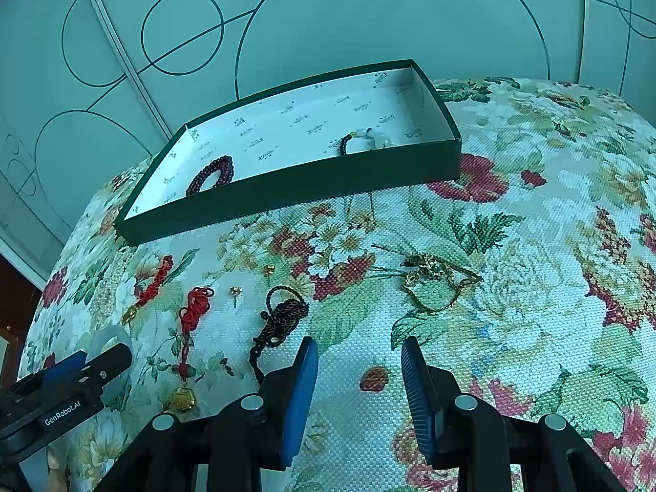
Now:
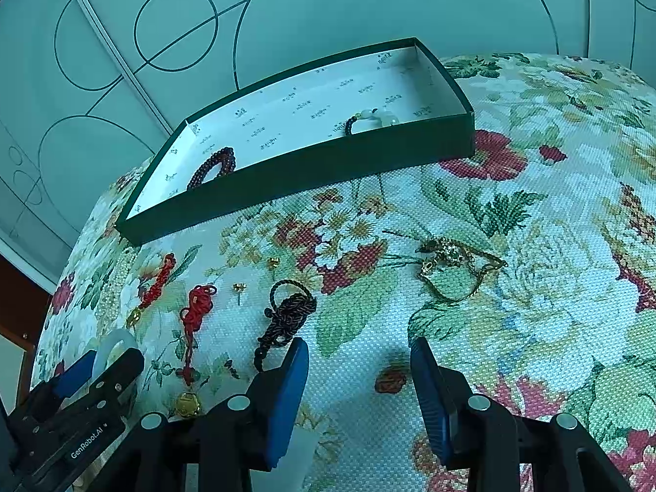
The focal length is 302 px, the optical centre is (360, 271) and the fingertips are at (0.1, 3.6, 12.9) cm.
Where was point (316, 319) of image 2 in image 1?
[308, 323]
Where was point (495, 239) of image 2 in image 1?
[473, 256]
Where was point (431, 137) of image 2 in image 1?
[420, 160]
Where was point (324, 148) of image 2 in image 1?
[320, 165]
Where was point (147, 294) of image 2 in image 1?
[143, 293]
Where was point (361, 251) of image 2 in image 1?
[351, 263]
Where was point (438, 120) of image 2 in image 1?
[428, 145]
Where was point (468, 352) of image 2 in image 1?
[444, 357]
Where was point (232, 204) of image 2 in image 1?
[229, 211]
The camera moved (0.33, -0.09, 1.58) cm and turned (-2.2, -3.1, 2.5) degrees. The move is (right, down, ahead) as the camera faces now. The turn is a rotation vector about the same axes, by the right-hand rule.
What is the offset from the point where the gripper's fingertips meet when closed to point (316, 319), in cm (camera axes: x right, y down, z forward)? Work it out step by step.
Match in image 1: (308, 323)
Lens distortion: too large to triangulate
Depth by eye ≈ 15.3 cm
Right of the camera = (x - centre x) * depth / focal length = (316 - 360) * 15.3 / 302 = -2.2 cm
Down from the camera = (y - centre y) * depth / focal length = (319 - 271) * 15.3 / 302 = 2.4 cm
From the fingertips = (right, down, depth) - fingertips = (-2.2, 2.4, 15.3) - (0.1, 3.6, 12.9) = (-2.3, -1.2, 2.4) cm
Would the fingertips close on that exact spot? no
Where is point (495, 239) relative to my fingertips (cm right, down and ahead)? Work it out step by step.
Match in image 1: (473, 256)
Lens distortion: small
Corrected for the turn = (473, 256) rotated by (2.2, 3.1, -2.5) degrees = (491, 238)
Shift in x = 491 - 495 = -4 px, too small to triangulate
Depth by eye ≈ 14.9 cm
Right of the camera ≈ 7.2 cm
Down from the camera ≈ -1.7 cm
From the fingertips = (right, down, depth) - fingertips = (7.2, -1.7, 14.9) - (0.1, 3.6, 12.9) = (7.1, -5.3, 2.0) cm
Would the fingertips close on that exact spot? no
